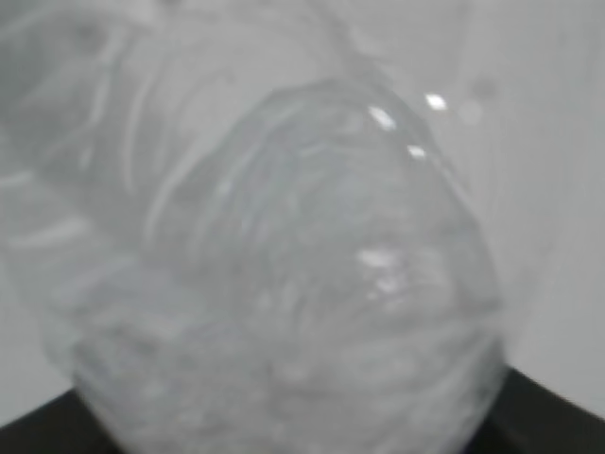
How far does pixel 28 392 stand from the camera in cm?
27.8

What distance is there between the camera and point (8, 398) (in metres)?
0.270

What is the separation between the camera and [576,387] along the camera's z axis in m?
0.329

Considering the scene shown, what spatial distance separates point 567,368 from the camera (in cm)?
32.9
